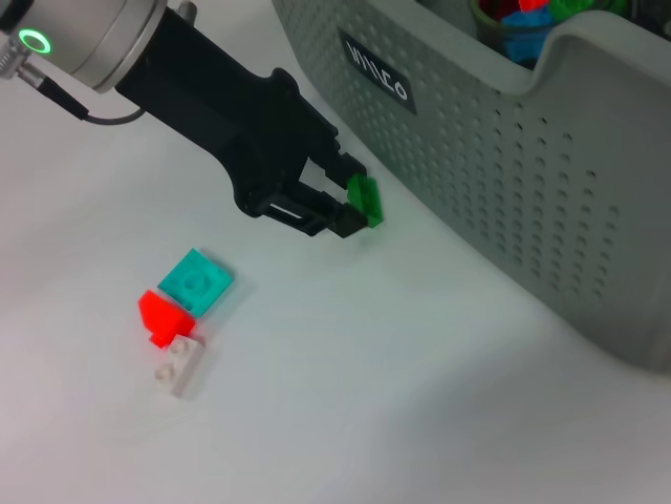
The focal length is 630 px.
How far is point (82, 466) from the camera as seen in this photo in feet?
1.139

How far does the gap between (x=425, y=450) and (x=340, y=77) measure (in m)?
0.201

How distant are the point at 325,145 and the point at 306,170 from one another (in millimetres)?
70

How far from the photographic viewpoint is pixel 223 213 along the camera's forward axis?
0.408m

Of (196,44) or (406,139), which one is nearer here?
(196,44)

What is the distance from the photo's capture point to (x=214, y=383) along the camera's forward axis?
0.351 m

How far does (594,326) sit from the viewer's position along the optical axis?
28.8 cm

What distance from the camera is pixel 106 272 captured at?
1.344ft

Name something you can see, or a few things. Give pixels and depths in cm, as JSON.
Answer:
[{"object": "green block", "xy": [367, 198], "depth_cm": 36.5}]

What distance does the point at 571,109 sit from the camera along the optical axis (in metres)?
0.190

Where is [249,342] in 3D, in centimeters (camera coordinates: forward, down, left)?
(35.8, 4.9, 5.2)

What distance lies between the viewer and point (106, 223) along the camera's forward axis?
0.430 meters

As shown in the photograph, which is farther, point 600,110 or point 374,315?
point 374,315

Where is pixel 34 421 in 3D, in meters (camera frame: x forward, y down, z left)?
(0.369, 0.096, 0.177)

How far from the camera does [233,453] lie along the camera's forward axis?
1.077ft

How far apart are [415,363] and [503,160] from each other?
0.410 ft

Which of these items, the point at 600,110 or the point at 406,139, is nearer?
the point at 600,110

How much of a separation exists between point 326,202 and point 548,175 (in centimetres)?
12.6
